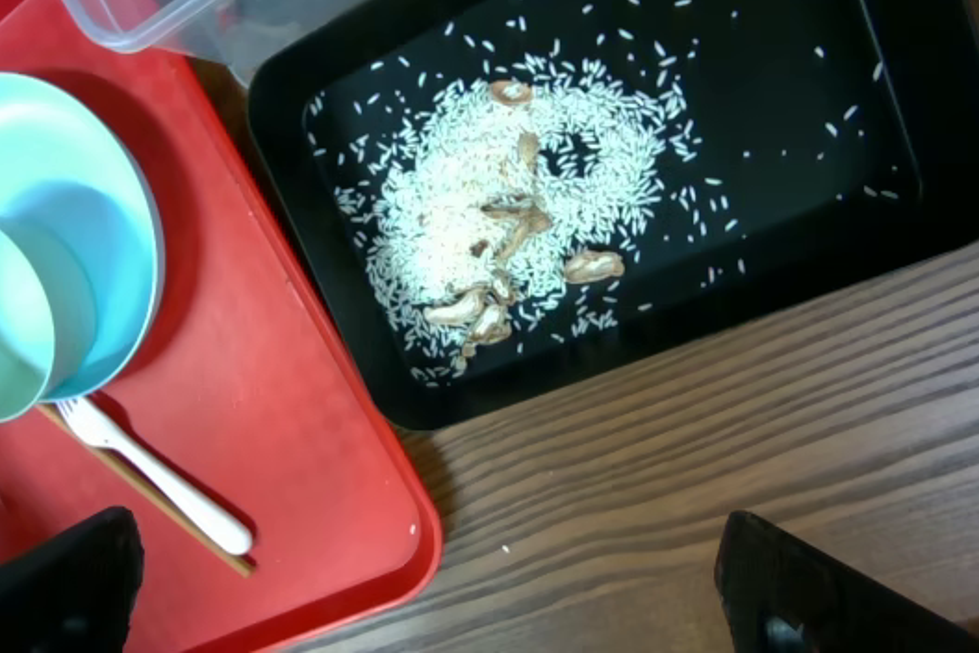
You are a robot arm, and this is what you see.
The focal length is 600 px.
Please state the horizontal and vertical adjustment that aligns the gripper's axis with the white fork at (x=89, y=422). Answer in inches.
8.2 inches left, 5.5 inches down

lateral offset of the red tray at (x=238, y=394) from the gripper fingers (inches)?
4.4 inches left

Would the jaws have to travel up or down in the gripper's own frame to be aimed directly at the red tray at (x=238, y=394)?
down

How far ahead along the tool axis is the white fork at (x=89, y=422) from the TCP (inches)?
9.2 inches

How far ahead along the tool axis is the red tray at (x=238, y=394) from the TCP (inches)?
8.9 inches

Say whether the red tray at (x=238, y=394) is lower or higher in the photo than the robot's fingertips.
higher

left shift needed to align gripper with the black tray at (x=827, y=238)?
no

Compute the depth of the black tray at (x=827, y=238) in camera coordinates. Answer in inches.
10.6 inches

